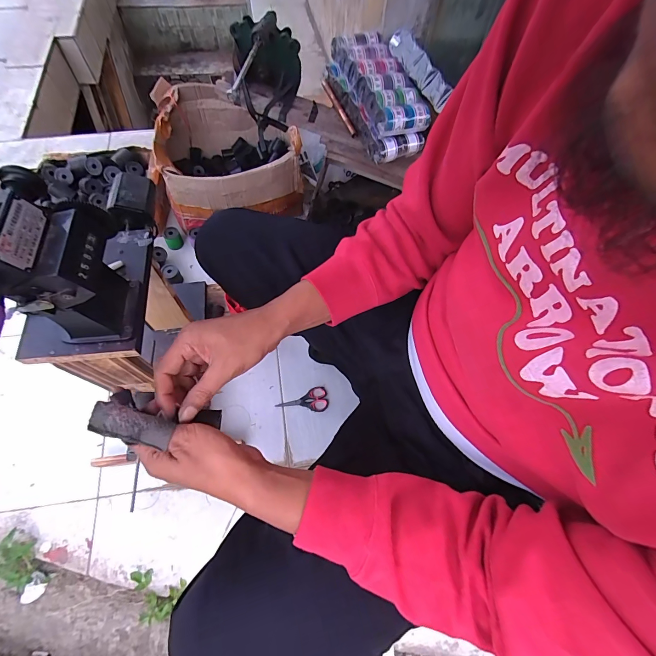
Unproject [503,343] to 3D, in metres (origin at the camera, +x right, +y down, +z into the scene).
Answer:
(0.129, 0.012, 0.259)

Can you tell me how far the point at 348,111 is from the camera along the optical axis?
68.5 cm

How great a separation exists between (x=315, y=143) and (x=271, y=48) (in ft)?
1.133

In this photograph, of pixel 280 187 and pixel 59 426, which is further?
pixel 280 187

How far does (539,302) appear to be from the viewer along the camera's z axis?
267 millimetres

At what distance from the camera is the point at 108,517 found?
2.228ft

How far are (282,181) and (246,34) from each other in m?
0.301

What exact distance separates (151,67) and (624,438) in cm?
275.9

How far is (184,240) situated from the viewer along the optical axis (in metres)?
0.963

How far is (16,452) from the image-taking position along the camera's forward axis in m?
0.706

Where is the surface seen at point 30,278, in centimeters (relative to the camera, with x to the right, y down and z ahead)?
(-27.1, -4.5, 29.5)

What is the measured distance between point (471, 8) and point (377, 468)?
900mm

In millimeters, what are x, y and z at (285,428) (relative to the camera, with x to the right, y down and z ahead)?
(-100, 230, 778)

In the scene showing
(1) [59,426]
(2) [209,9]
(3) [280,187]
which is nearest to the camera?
(1) [59,426]

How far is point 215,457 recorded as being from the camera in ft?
1.057

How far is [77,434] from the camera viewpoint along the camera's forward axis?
71.9 centimetres

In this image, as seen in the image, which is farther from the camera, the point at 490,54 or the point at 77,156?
the point at 77,156

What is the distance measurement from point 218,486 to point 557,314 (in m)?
0.317

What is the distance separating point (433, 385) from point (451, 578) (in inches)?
7.05

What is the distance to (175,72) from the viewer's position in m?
1.993

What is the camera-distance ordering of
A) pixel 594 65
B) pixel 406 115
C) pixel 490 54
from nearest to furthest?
pixel 594 65 < pixel 490 54 < pixel 406 115

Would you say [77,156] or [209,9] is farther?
[209,9]

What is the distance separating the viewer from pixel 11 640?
0.625 metres
